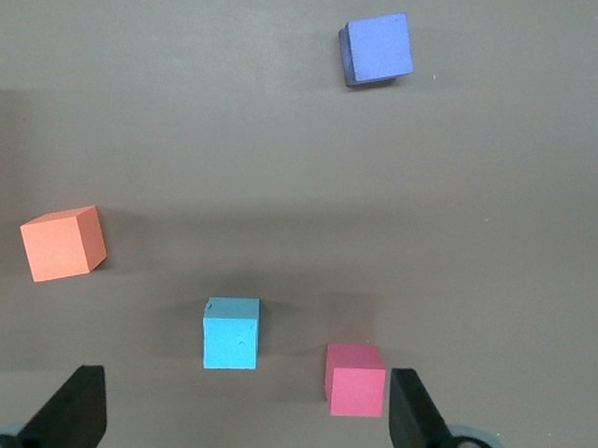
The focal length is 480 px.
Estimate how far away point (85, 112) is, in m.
0.53
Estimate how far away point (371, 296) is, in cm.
58.0
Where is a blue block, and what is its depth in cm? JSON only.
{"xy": [374, 42], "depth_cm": 47.4}
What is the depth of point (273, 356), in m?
0.59
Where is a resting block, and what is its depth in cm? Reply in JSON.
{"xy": [231, 316], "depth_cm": 51.9}
